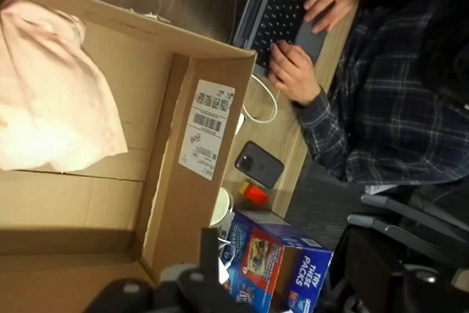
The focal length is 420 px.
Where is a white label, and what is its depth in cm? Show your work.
Position in the image: (207, 129)
Endpoints: (194, 172), (217, 84)
Span in the image = √((217 − 194)² + (172 − 84)²) = 91 px
Real span ≈ 15.5 cm
Depth = focal length × real span / span in the image = 420 × 15.5 / 91 = 71.5 cm
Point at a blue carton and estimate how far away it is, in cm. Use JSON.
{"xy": [310, 273], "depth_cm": 103.1}
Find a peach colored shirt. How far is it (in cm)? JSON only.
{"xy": [49, 102], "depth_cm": 69.5}
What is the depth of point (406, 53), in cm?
97.4
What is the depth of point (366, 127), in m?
1.081
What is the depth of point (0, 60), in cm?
62.7
